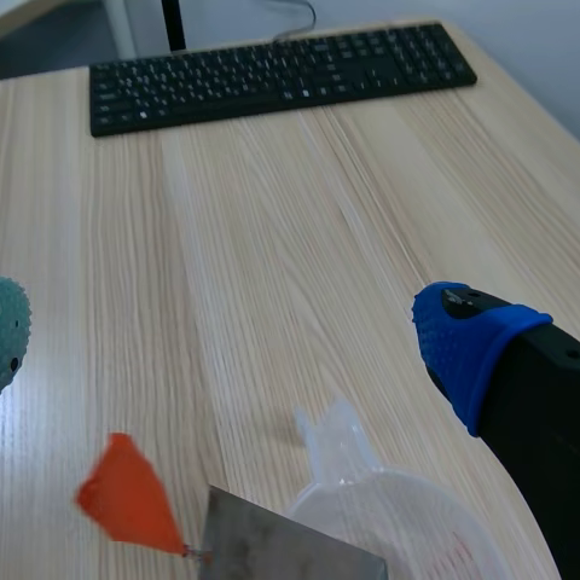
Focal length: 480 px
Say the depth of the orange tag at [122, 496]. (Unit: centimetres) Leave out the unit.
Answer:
28
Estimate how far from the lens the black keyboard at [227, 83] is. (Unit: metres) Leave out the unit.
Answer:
0.51
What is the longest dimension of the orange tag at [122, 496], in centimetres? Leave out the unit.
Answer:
7
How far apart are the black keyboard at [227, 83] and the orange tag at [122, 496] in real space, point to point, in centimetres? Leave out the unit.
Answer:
42
